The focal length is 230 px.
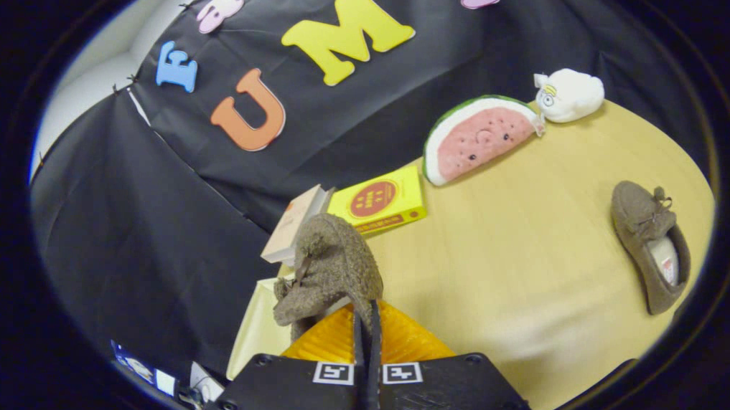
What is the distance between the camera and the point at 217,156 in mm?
895

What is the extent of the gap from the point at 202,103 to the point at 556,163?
1.255 meters

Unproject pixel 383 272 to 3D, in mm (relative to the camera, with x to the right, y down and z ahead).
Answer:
(38, 164, 468)

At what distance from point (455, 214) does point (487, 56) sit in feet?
2.034

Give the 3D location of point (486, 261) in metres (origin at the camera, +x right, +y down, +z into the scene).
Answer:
(0.199, 0.110, 0.335)

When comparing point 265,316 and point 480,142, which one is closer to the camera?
point 265,316

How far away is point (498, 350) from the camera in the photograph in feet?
0.684

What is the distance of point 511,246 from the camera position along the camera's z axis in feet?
1.048

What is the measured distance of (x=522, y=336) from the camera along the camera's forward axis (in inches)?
7.90

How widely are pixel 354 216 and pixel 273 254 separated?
27.4cm

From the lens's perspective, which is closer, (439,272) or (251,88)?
(439,272)

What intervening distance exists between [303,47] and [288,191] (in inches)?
27.07

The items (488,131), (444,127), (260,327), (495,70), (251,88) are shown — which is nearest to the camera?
(260,327)

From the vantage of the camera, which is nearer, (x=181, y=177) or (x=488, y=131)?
(x=488, y=131)

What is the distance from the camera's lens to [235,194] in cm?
102.4

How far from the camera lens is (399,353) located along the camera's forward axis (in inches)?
3.30

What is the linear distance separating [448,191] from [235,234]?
100.1cm

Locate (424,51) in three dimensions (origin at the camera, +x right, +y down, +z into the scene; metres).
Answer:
(0.180, -0.553, 0.550)

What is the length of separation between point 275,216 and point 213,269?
455mm

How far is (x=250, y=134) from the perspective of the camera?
2.700 feet

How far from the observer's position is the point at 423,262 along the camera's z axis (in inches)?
16.70

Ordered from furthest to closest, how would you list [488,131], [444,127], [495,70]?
[495,70], [444,127], [488,131]

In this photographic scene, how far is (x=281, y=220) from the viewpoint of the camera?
75.4 centimetres
